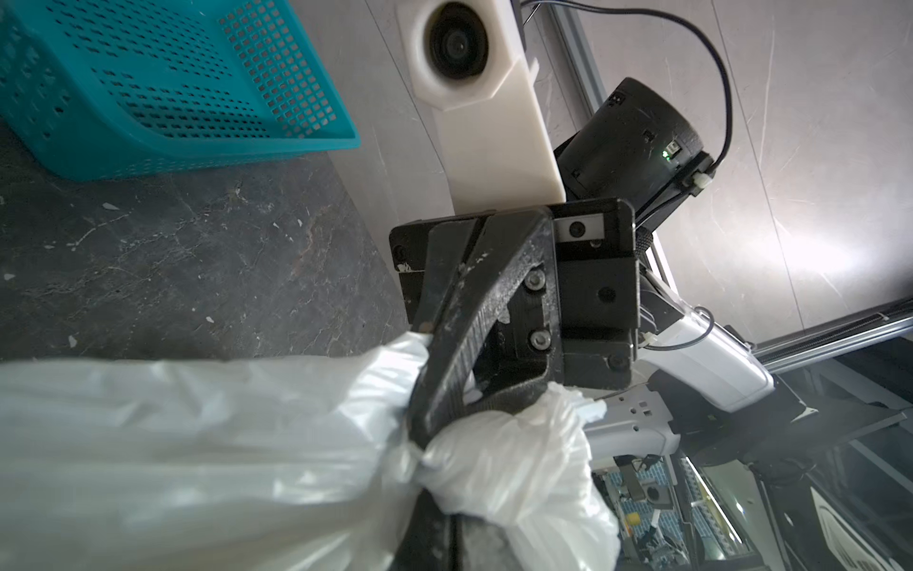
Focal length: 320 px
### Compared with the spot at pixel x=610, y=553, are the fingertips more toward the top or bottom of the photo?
top

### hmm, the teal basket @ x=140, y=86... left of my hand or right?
left

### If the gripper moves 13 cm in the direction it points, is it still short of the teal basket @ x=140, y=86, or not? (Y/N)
Y

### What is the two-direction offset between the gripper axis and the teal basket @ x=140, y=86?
30.5 cm left; 10.0 cm up

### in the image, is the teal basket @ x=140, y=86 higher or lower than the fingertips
higher

